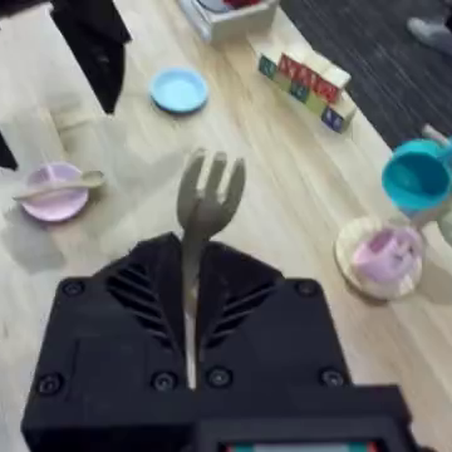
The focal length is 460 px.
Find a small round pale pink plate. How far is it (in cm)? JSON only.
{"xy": [53, 207], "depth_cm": 53.3}
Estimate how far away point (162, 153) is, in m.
0.588
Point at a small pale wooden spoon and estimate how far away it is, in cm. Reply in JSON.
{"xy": [93, 177], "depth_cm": 55.1}
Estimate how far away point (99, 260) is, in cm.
51.2
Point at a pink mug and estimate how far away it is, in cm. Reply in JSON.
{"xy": [386, 255], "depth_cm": 44.7}
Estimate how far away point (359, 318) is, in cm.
50.2
